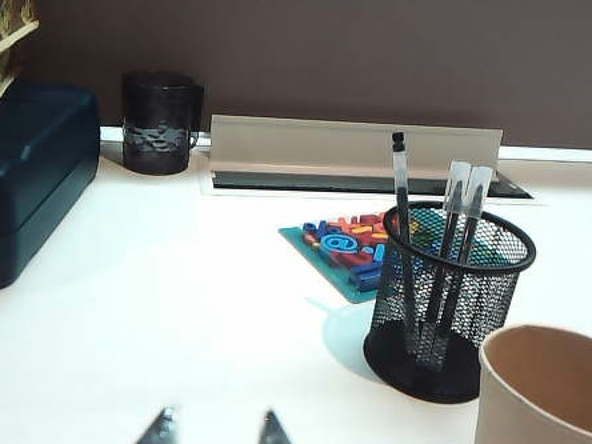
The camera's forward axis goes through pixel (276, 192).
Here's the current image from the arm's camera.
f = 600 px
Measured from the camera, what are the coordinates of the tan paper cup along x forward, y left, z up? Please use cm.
(29.4, -14.3, -10.6)
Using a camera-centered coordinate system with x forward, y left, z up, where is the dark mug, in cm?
(63.7, 11.9, 9.4)
